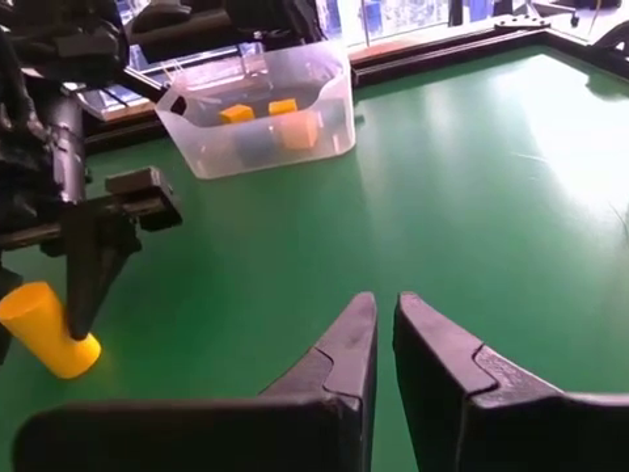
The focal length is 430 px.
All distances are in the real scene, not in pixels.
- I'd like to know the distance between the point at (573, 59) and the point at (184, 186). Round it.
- around 50 cm
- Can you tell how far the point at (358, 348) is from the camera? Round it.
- around 7 cm
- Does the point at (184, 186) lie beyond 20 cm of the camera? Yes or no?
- yes
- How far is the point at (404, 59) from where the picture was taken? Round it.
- around 60 cm
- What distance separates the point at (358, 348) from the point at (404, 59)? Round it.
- around 60 cm
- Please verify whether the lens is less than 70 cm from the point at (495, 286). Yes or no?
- yes
